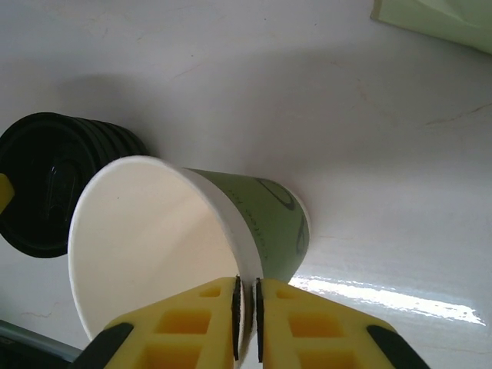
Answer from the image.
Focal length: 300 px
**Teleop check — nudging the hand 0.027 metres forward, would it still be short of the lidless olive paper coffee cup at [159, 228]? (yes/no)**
Yes.

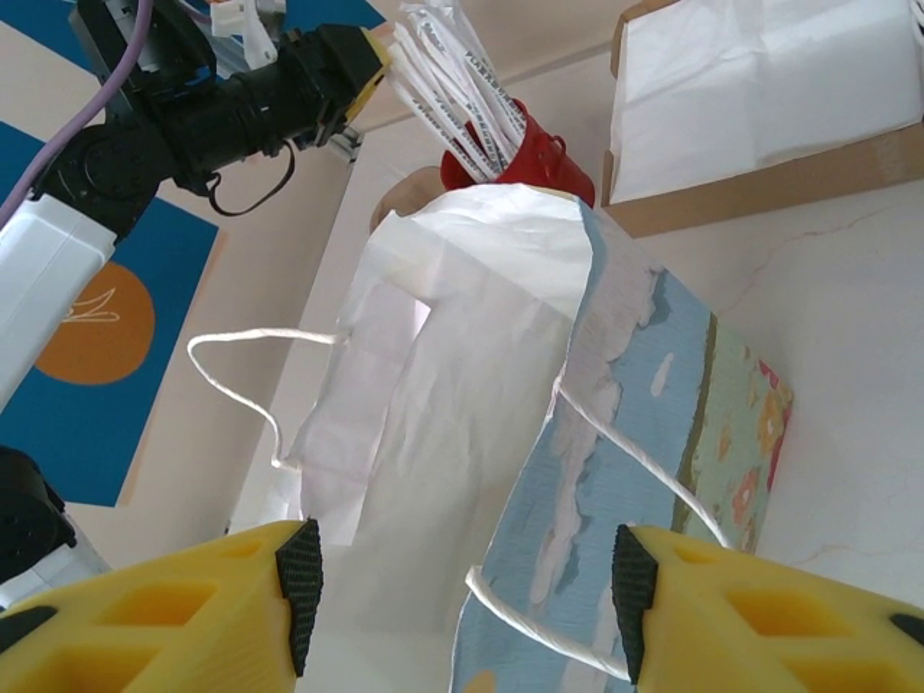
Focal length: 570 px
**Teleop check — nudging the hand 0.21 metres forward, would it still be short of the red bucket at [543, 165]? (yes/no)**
Yes.

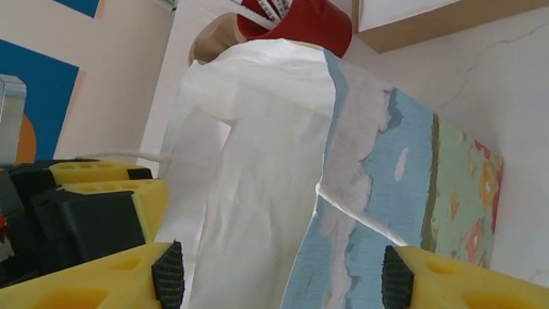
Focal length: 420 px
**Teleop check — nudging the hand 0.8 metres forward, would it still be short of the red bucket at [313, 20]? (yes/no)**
No.

